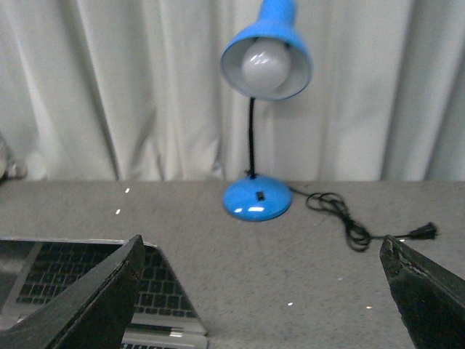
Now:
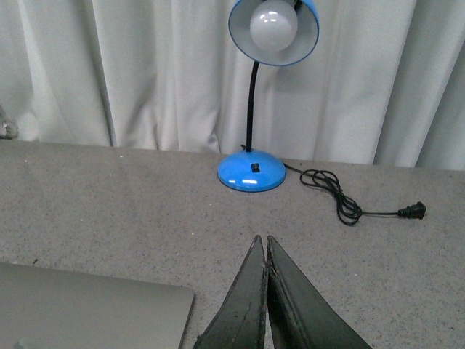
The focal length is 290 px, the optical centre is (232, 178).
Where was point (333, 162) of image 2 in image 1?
[338, 181]
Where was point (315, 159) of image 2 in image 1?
[321, 179]
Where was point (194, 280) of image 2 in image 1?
[205, 324]
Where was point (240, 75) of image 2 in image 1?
[238, 104]
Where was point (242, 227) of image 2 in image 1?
[251, 261]
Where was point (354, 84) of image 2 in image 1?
[353, 104]
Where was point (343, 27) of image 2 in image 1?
[337, 50]
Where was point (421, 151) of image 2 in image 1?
[428, 163]
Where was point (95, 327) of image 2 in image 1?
out of view
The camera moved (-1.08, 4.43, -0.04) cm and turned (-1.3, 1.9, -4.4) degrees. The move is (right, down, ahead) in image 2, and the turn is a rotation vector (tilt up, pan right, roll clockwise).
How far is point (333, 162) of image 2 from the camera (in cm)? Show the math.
Match in image 1: (338, 181)
Lens distortion: small
With the camera's turn undone = (338, 181) rotated by (1.3, -1.9, 4.4) degrees = (327, 182)
Disparity in y = 182 - 162 = 20 px
Pixels from centre = 182 - 178 = 4 px
Depth = (focal length * move down - pixels from centre * move ahead) / disparity = (290 * 4.43 - 4 * (-0.04)) / 20 = (1284.7 - (-0.16)) / 20 = 1284.86 / 20 = 64.2 cm
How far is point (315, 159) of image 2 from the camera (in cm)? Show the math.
Match in image 1: (321, 179)
Lens distortion: small
With the camera's turn undone = (321, 179) rotated by (1.3, -1.9, 4.4) degrees = (310, 179)
Disparity in y = 179 - 159 = 20 px
Pixels from centre = 179 - 178 = 1 px
Depth = (focal length * move down - pixels from centre * move ahead) / disparity = (290 * 4.43 - 1 * (-0.04)) / 20 = (1284.7 - (-0.04)) / 20 = 1284.74 / 20 = 64.2 cm
